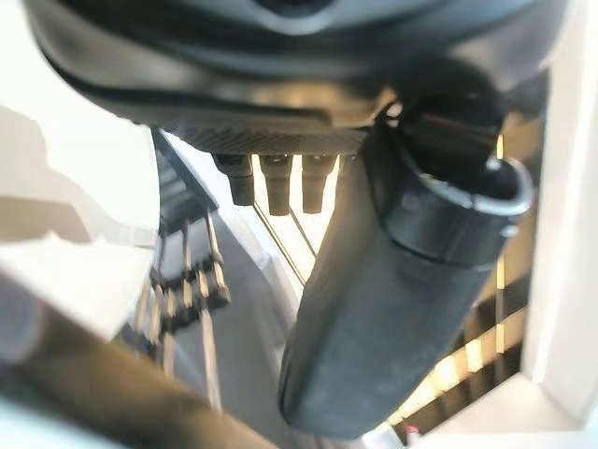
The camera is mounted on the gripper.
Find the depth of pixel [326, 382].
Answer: Pixel [326, 382] sits about 7.4 cm away.
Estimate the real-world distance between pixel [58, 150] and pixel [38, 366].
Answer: About 13.3 cm.
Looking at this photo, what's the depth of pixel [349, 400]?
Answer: Approximately 7.7 cm.
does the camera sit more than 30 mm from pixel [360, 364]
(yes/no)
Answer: Yes.
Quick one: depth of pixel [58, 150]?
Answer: Maybe 15.0 cm.
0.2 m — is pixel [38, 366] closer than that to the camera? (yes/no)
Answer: Yes.
